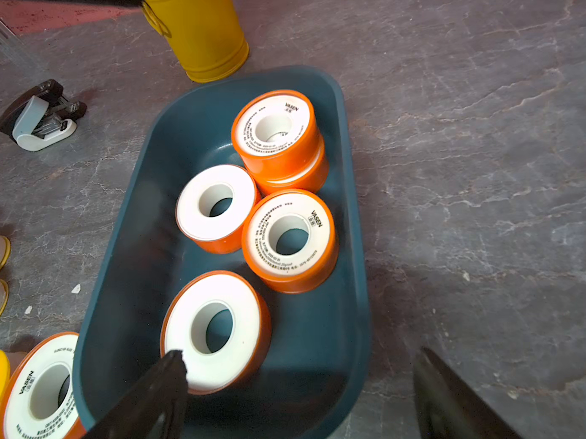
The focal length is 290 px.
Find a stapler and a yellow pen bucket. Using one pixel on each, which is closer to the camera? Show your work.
Stapler: pixel (36, 121), depth: about 35.7 cm
Yellow pen bucket: pixel (191, 14), depth: about 30.5 cm
Compare the depths: 30.5 < 35.7
Answer: yellow pen bucket
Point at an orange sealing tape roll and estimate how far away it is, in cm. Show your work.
Location: (293, 209)
Opposite edges: (277, 192), (301, 292)
Size in pixels = sqrt((301 - 277)^2 + (292 - 192)^2) = 103 px
True size: about 7.3 cm
Depth = focal length * true size / size in pixels = 290 * 7.3 / 103 = 20.6 cm
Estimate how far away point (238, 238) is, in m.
0.225
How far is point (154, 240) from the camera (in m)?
0.224
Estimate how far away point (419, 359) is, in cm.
9.1
